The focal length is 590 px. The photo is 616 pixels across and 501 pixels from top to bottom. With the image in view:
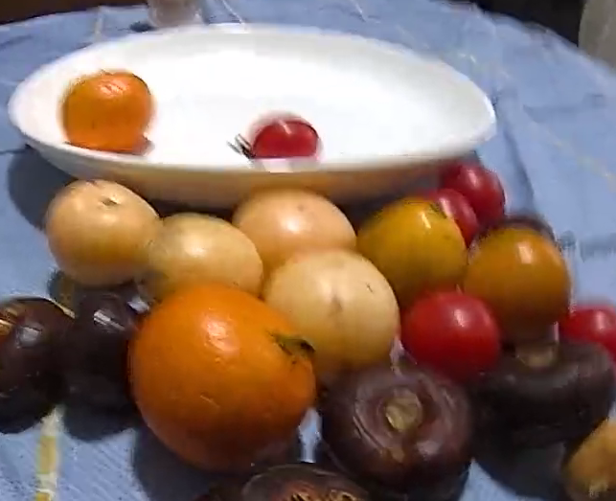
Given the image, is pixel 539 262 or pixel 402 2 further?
pixel 402 2

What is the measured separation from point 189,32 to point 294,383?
34.1 centimetres

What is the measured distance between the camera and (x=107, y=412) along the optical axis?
0.513 feet

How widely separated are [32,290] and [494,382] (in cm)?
16.4

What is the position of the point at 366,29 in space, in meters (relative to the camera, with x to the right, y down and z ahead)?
(0.063, -0.242, 0.607)

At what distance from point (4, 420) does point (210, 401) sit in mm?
73

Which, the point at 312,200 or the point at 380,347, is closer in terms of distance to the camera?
the point at 380,347

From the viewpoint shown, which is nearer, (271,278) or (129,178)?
(271,278)

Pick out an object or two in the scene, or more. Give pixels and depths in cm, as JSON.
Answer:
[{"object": "tomato", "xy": [284, 139], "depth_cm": 25.3}, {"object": "white plate", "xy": [382, 89], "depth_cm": 38.0}]

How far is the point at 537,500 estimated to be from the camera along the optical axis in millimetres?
139

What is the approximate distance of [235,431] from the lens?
12.4 centimetres

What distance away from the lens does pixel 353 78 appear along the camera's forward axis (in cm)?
39.3

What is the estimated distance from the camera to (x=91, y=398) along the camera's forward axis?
0.151 m

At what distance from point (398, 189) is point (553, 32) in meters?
1.729

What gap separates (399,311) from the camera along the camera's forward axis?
0.170m

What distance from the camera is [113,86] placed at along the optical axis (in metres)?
0.264

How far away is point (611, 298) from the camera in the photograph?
0.224 meters

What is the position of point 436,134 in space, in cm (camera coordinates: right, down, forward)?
(7.1, -6.7, 32.2)
